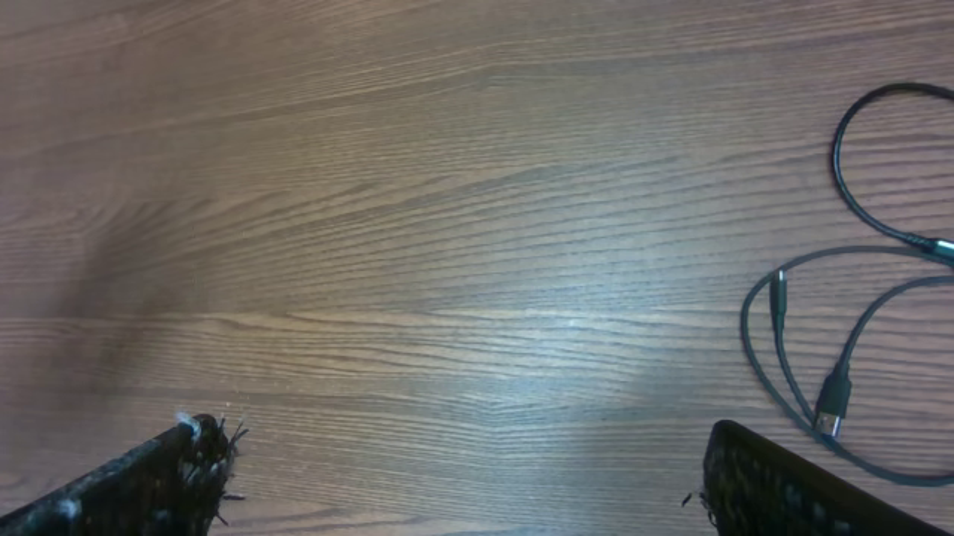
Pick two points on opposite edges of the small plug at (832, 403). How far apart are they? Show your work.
Real size ~ 4.3 cm
Opposite edges: (823, 433), (843, 372)
Size in the image = sqrt((843 - 823)**2 + (433 - 372)**2) = 64 px
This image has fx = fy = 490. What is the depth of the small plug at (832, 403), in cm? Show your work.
Depth = focal length * real size / size in the image = 490 * 4.3 / 64 = 32.9 cm
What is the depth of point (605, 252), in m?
0.380
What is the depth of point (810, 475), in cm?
7.0
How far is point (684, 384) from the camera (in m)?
0.347
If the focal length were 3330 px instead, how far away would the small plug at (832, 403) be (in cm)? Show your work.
Depth = focal length * real size / size in the image = 3330 * 4.3 / 64 = 223.7 cm
